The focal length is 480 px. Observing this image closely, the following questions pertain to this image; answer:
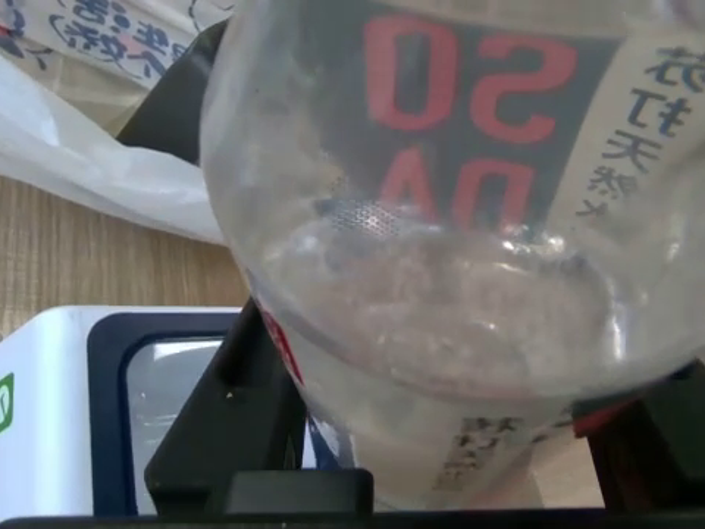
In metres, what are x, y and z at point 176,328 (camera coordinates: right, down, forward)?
(-0.064, 0.023, 0.183)

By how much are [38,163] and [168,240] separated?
0.089 m

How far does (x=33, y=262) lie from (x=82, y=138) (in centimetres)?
6.6

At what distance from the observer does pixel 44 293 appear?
21.7 cm

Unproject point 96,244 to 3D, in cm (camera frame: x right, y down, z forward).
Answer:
(-12.4, -1.0, 24.3)

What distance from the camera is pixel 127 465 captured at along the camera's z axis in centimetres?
15.2

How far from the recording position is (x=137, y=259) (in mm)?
255

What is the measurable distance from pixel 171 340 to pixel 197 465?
0.122m

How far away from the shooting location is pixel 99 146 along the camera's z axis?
0.646ft

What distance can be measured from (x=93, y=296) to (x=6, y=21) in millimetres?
161

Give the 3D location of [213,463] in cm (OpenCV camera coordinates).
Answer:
(-1.9, 2.7, 6.6)

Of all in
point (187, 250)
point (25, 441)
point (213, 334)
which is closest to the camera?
point (25, 441)

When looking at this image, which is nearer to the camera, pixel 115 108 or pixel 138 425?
pixel 138 425

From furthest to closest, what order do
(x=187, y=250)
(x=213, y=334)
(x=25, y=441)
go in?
1. (x=187, y=250)
2. (x=213, y=334)
3. (x=25, y=441)

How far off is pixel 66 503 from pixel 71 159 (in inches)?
4.66

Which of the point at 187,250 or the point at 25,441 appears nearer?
the point at 25,441

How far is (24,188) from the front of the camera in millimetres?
231

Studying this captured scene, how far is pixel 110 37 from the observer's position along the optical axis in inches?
12.31

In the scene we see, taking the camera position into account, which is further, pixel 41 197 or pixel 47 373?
pixel 41 197

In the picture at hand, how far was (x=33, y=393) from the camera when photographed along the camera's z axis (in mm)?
155

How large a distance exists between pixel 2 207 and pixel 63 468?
134mm

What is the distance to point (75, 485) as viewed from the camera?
141 millimetres

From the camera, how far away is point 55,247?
0.229 meters
